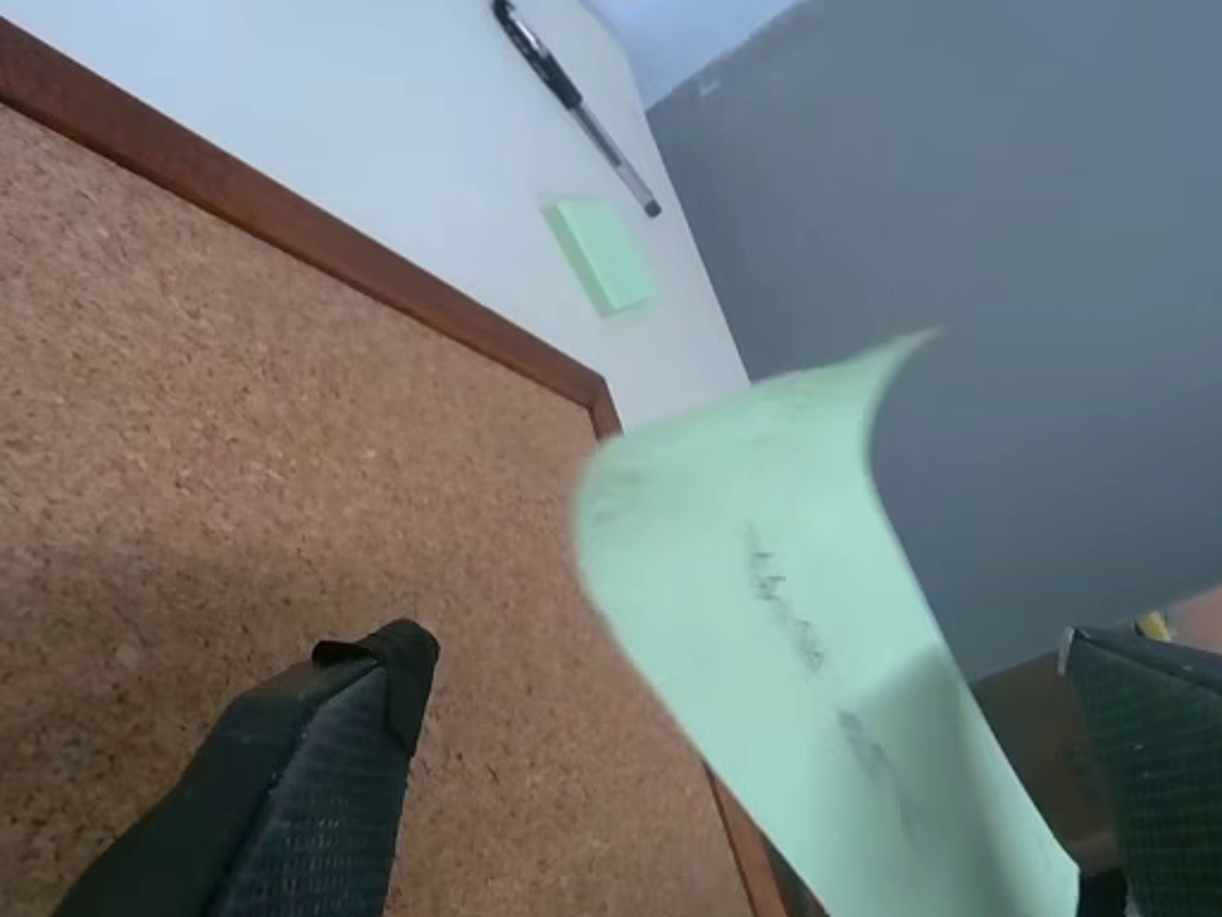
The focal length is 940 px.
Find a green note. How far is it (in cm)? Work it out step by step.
Pixel: (601, 248)
Endpoints: (576, 200), (629, 307)
Apparent size = sqrt((629 - 576)^2 + (307 - 200)^2) = 119 px
True size: about 5.2 cm
Depth = focal length * true size / apparent size = 940 * 5.2 / 119 = 41.1 cm
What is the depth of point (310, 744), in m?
0.073
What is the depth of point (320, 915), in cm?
7.3
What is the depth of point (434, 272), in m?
0.279
